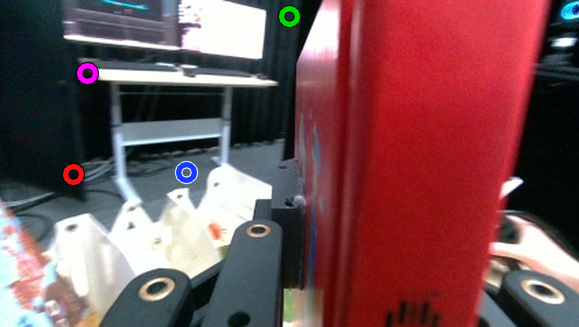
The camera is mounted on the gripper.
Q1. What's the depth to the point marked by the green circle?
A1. about 2.44m

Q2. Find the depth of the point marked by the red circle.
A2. about 1.47m

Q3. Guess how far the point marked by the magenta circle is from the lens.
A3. about 1.68m

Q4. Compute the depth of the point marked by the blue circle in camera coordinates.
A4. about 2.22m

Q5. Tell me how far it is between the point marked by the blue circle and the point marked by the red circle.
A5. about 0.82m

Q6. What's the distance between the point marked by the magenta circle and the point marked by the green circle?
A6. about 1.55m

